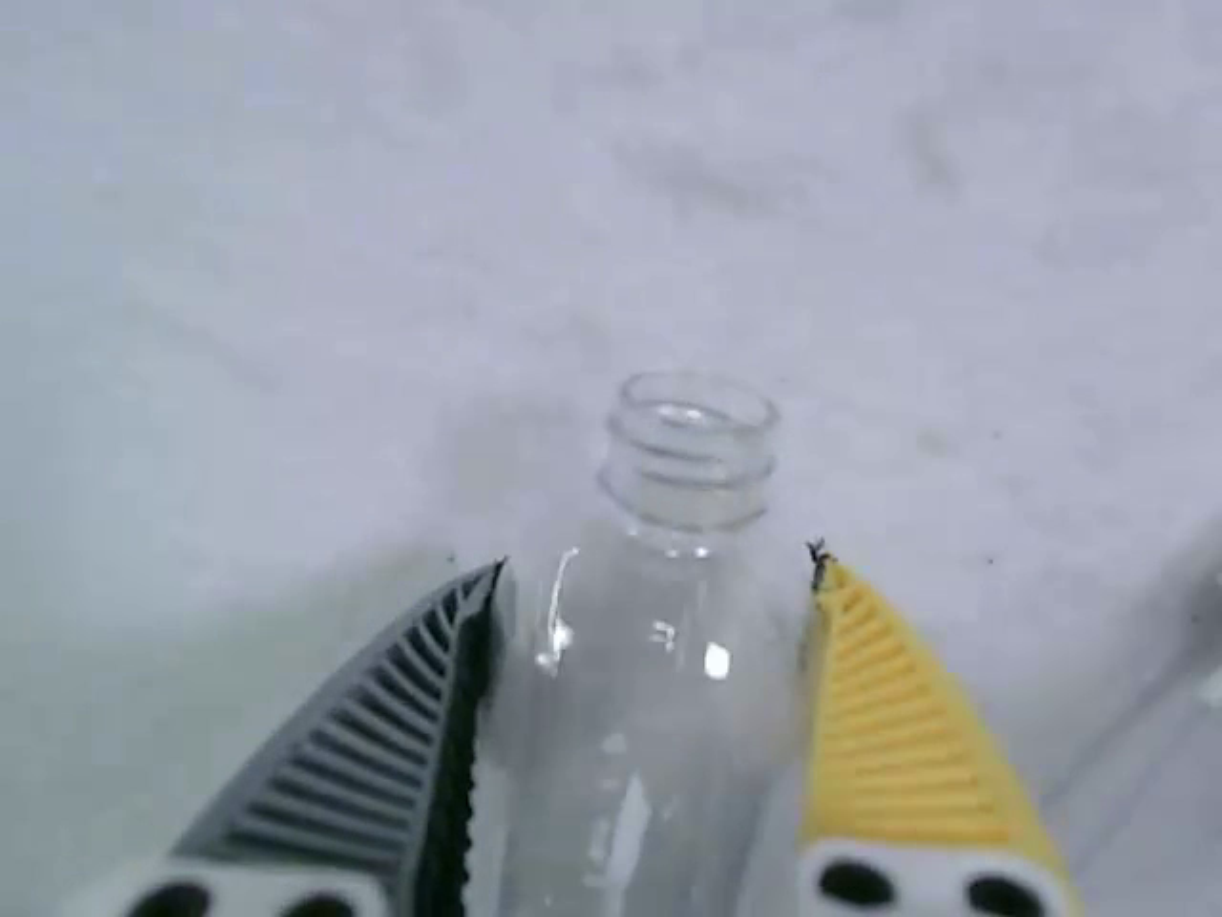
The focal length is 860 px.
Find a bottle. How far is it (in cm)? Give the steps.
Position in the image: (652, 705)
Endpoints: (529, 643), (794, 648)
Apparent size = sqrt((794 - 529)**2 + (648 - 643)**2) = 265 px
True size ~ 4.1 cm
Depth = focal length * true size / apparent size = 860 * 4.1 / 265 = 13.3 cm
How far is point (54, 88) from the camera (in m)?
0.107
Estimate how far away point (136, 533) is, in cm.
13.0
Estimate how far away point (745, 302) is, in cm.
12.5
